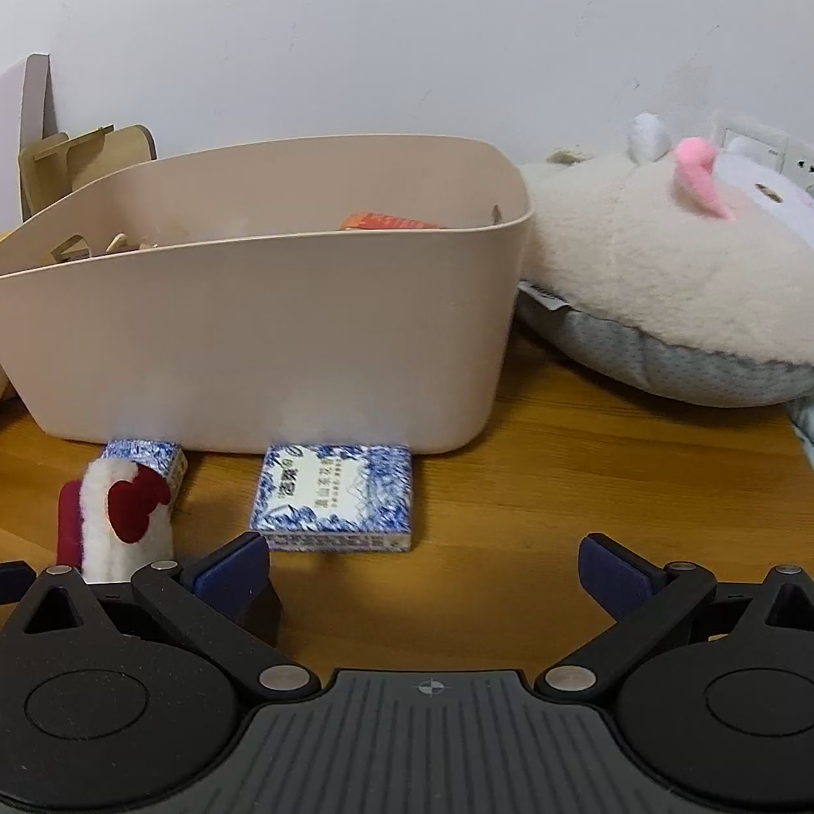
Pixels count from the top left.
Operator: For a two-finger grasp, how wide is the blue-and-white floral tissue packet at (x=336, y=498)?
A) 6.2 centimetres B) 11.1 centimetres
Robot: A
